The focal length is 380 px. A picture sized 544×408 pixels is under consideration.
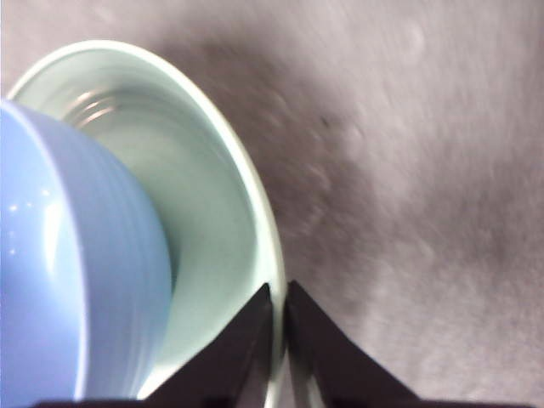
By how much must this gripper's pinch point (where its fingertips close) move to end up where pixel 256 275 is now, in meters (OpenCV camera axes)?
(-0.009, -0.003, 0.017)

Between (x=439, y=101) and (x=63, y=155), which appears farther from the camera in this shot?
(x=439, y=101)

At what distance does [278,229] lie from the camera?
166 mm

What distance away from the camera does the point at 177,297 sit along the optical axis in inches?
6.38

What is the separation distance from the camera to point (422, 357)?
141mm

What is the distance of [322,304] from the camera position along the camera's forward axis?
157 millimetres

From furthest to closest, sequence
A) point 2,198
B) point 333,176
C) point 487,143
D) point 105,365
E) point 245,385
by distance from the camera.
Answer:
point 2,198
point 333,176
point 487,143
point 105,365
point 245,385

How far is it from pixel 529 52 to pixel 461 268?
0.079 meters

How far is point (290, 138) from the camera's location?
167 millimetres

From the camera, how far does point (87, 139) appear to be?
0.432 feet

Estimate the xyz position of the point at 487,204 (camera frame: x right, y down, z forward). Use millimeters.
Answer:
(74, 1, 136)

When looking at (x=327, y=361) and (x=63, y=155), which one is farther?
(x=63, y=155)

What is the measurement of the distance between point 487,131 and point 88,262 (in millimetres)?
136

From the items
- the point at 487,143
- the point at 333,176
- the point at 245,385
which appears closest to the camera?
the point at 245,385

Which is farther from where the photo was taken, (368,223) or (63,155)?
(368,223)

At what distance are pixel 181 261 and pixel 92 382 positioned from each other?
0.224 ft

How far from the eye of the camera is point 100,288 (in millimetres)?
103

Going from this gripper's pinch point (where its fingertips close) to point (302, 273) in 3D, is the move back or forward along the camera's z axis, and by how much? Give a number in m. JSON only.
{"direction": "forward", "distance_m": 0.038}

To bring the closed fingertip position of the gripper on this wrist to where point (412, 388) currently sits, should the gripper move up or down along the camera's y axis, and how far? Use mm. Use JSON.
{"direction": "down", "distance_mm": 39}

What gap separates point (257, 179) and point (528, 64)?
0.335 ft

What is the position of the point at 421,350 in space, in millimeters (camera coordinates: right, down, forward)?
(52, 54, 142)

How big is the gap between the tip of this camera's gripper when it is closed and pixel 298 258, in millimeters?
40

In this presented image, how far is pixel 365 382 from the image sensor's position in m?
0.070

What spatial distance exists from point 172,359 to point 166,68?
120 millimetres

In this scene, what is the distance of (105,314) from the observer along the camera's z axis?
104 millimetres

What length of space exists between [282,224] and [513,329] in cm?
9.2

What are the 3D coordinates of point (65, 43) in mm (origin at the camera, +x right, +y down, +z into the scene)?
(-127, -95, 230)
